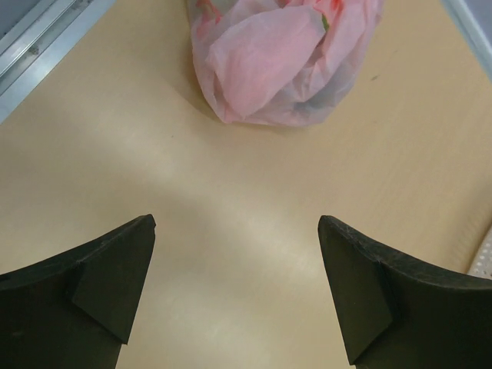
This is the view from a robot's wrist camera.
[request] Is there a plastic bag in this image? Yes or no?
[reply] Yes
